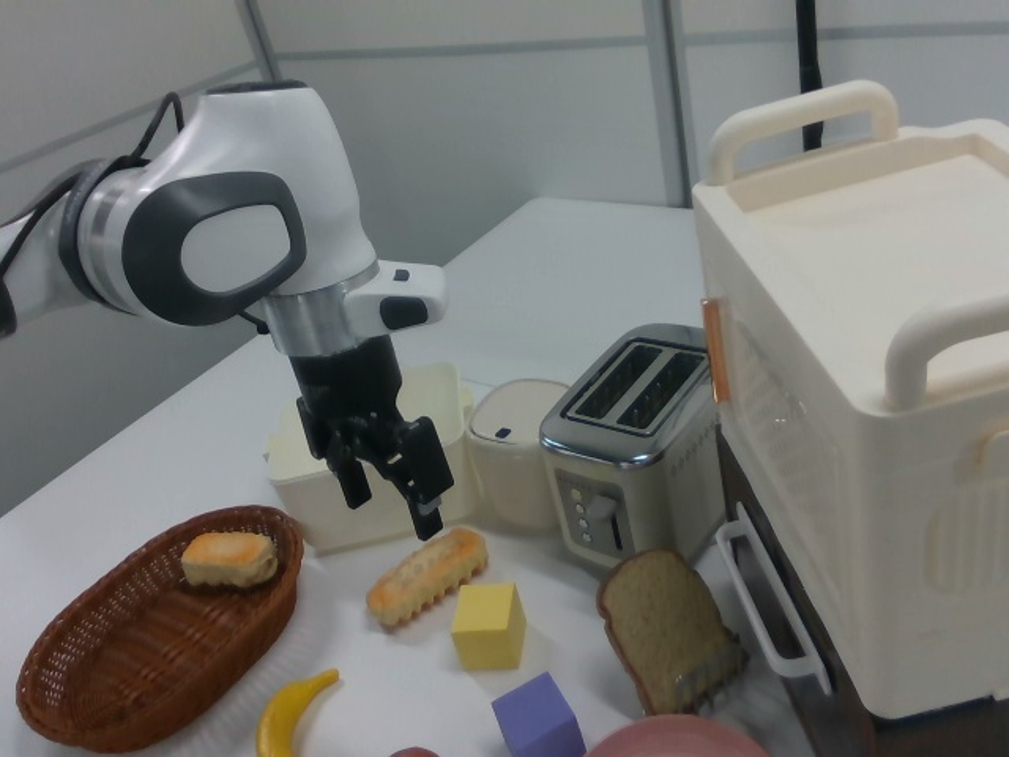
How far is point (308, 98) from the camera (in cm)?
60.6
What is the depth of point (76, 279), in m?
0.62
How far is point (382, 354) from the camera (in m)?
0.68
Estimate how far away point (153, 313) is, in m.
0.57
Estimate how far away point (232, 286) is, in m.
0.57
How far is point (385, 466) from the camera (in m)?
0.70
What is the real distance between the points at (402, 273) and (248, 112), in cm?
15.2
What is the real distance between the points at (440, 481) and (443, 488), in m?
0.005
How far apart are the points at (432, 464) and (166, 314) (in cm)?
21.6
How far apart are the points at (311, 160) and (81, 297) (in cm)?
18.2
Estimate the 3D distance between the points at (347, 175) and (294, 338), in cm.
11.6
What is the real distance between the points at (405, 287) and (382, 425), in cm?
10.6
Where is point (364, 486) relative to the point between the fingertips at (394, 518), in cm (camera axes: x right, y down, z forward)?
-2.8, -2.2, 2.8
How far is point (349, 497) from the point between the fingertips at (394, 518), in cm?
4.6
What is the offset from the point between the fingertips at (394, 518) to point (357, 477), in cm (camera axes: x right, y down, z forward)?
-3.4, -3.1, 2.0
